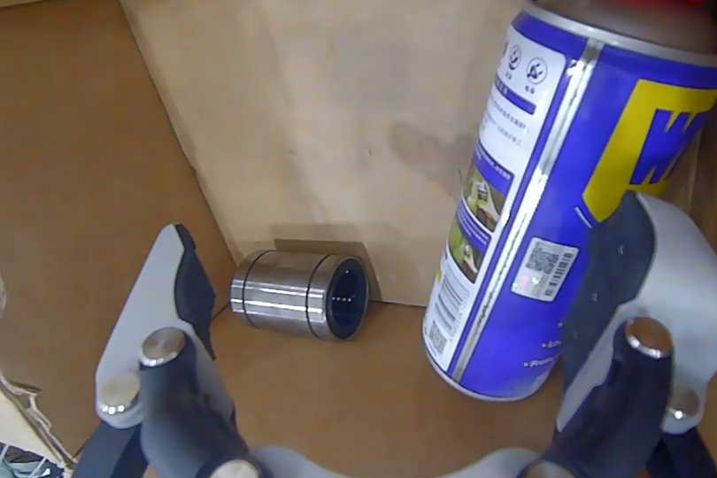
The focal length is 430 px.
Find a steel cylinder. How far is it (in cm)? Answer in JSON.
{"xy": [298, 290], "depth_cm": 24.4}
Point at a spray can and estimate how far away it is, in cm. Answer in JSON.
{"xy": [565, 178], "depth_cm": 12.2}
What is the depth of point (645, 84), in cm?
10.3
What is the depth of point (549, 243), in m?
0.136
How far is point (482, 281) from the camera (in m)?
0.157
